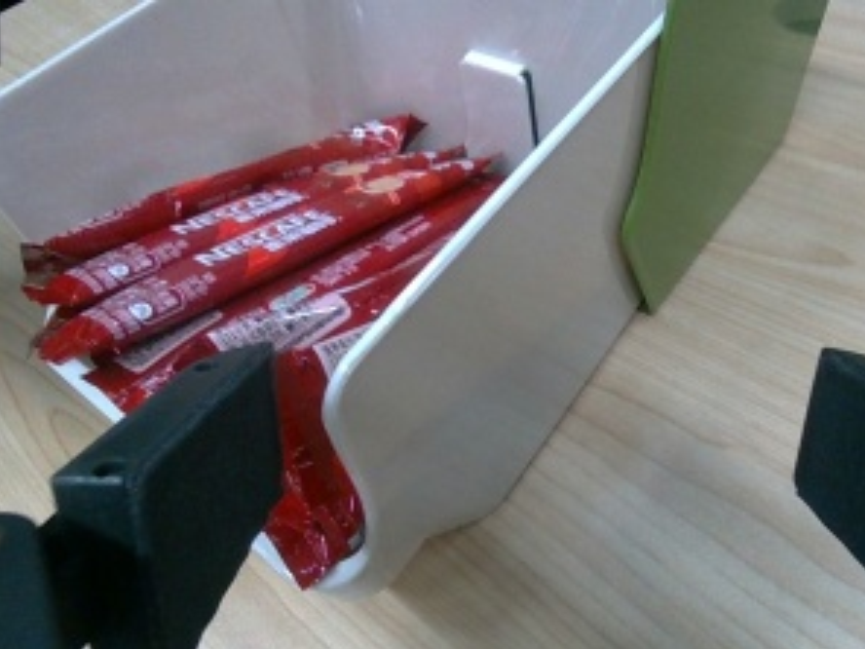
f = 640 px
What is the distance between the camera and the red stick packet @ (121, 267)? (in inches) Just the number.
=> 6
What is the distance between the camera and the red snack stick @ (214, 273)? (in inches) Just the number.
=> 6
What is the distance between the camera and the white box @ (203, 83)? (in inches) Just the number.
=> 8
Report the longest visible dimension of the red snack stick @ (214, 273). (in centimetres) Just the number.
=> 13
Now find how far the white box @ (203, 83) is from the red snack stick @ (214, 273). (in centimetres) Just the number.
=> 7
